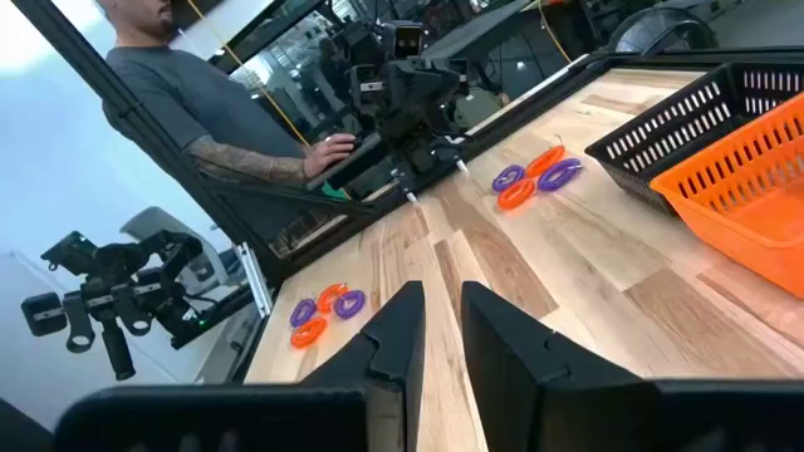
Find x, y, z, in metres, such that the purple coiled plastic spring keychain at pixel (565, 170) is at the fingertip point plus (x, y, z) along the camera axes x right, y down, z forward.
(0.182, -0.090, 0.391)
